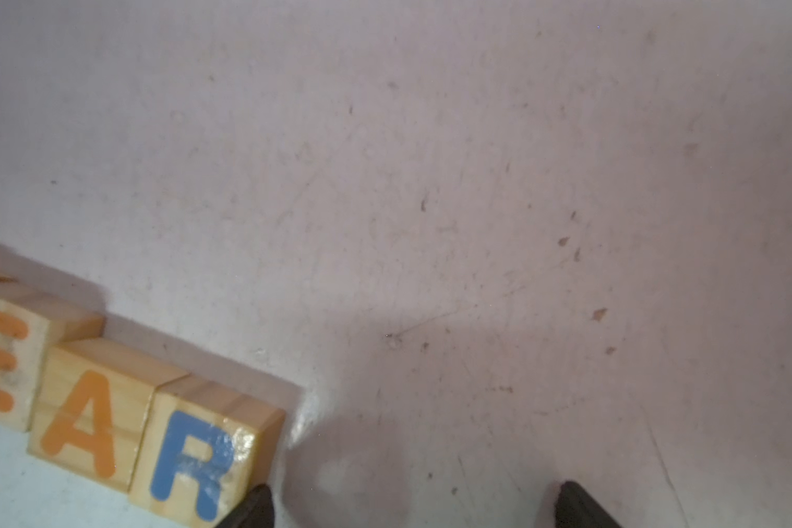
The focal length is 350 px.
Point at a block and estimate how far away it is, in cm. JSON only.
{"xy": [99, 383], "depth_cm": 9.3}
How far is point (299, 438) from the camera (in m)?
0.103
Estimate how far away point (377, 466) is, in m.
0.102
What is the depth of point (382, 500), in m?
0.103
